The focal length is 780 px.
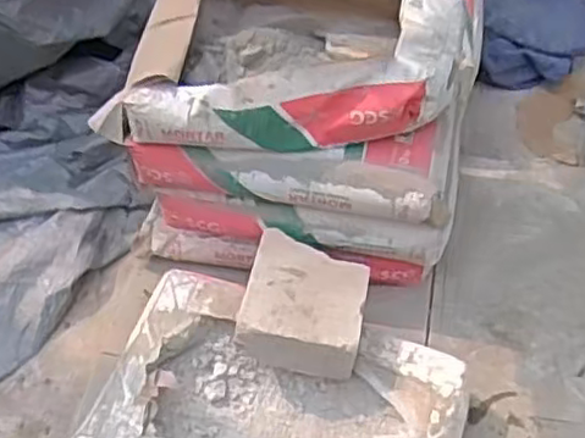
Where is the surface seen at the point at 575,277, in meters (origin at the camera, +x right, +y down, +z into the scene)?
(0.555, 0.115, 1.530)

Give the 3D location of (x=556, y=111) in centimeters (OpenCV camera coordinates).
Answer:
(64.1, -26.1, 190.8)

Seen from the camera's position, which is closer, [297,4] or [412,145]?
[412,145]

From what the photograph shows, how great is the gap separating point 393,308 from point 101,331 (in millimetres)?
617

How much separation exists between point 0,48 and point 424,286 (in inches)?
42.30

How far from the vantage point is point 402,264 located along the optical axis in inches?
58.53

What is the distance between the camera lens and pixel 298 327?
124.4 centimetres

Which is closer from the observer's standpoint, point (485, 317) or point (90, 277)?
point (485, 317)

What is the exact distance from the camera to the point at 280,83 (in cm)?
125.2

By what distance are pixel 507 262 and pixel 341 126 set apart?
0.50m

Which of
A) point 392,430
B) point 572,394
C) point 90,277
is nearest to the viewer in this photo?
point 392,430

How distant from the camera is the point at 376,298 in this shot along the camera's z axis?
150.2cm

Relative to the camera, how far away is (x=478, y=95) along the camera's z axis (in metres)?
1.94

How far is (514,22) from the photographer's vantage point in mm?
1916

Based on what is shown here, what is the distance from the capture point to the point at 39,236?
1719 mm

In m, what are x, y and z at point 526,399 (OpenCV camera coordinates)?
(0.416, 0.321, 1.380)

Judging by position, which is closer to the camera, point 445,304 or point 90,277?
point 445,304

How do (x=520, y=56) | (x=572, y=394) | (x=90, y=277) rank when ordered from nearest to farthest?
(x=572, y=394) → (x=90, y=277) → (x=520, y=56)

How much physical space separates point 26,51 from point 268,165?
81.5cm

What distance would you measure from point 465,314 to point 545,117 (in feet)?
2.16

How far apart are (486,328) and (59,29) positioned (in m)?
1.08

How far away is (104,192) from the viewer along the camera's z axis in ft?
5.96

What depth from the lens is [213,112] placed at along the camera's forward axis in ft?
4.20
